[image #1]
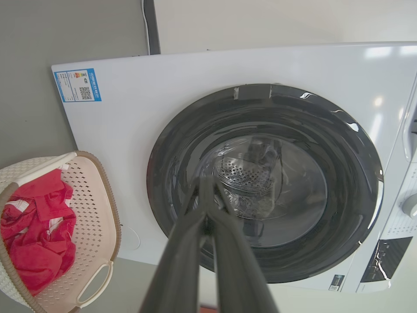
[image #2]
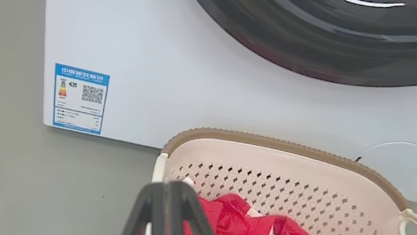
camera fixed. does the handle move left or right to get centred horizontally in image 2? Left.
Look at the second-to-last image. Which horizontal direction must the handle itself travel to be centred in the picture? Right.
